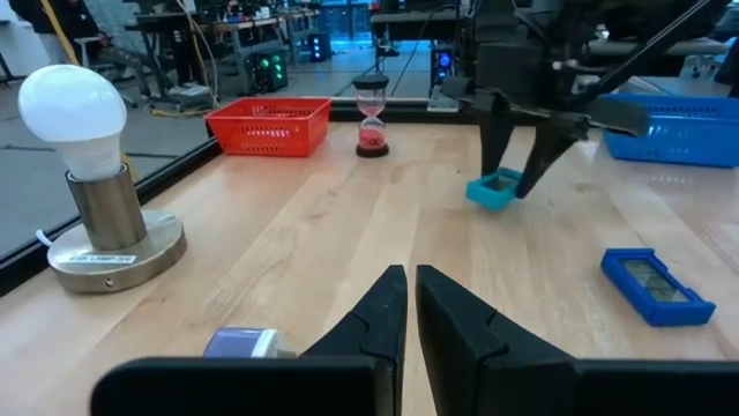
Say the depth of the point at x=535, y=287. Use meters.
0.269 m
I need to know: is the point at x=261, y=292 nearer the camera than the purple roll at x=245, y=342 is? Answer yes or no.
no
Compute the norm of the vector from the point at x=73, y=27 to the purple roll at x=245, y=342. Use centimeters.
455.8 cm
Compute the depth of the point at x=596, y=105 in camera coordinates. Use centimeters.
28.9 cm
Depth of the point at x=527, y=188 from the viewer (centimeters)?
34.9 cm
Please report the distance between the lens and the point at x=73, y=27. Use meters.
3.420 m
